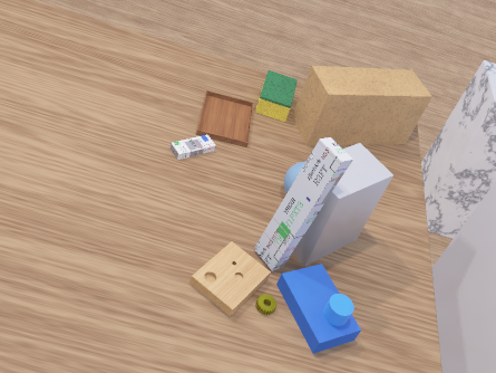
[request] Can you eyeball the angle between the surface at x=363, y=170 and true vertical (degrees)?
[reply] 90
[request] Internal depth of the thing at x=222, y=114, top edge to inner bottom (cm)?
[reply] 1
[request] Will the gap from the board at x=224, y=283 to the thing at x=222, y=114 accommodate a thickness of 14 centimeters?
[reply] yes
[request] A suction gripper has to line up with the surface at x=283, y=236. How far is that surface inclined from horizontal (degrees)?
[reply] 78
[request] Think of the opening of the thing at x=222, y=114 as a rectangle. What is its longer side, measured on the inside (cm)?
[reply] 11
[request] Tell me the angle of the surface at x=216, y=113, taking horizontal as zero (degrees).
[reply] 0
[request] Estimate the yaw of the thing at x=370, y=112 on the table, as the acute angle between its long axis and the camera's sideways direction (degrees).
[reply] 17
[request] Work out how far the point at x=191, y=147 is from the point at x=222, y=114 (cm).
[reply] 12
